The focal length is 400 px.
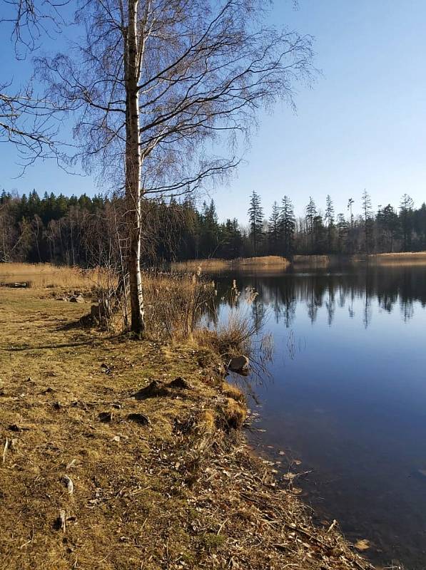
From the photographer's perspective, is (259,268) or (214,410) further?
(259,268)

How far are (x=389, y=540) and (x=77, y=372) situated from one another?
4.00 m

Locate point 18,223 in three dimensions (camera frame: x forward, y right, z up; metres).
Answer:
(55.66, -27.43, 8.69)

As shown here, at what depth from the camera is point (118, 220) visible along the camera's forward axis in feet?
24.4

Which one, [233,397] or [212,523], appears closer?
[212,523]

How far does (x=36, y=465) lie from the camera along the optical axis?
9.56 feet

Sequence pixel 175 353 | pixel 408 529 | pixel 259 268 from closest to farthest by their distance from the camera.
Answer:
1. pixel 408 529
2. pixel 175 353
3. pixel 259 268

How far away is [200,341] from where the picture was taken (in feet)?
28.8

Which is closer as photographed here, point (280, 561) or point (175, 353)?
point (280, 561)

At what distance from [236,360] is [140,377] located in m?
3.21

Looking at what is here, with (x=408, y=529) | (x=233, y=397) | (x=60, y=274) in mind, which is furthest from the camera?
(x=60, y=274)

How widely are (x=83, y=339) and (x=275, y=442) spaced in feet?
13.6

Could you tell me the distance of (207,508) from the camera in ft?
9.25

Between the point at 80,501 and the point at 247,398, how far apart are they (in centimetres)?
433

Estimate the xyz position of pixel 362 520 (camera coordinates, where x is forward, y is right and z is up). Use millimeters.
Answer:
(3568, 1353, -2129)

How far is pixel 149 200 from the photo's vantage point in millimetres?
7508

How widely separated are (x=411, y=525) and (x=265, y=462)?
1.47 meters

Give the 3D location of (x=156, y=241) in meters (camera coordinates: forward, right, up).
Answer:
(8.18, -1.17, 0.89)

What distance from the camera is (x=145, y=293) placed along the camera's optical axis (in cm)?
938

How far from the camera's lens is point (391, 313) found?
1538cm

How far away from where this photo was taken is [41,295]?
53.5ft

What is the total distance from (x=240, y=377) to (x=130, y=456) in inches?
188

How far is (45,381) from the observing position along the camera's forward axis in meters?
4.77
